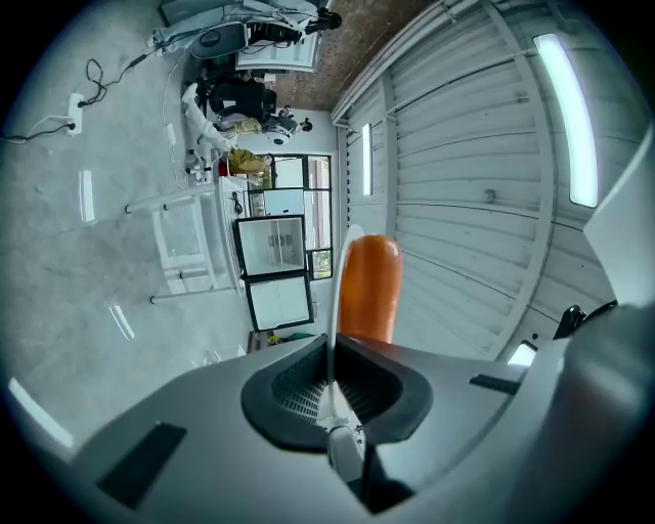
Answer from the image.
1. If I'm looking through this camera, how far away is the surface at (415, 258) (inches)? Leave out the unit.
81.3
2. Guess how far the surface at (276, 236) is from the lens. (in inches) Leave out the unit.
46.7
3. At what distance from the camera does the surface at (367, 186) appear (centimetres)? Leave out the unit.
230.7
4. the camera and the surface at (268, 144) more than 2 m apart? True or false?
True
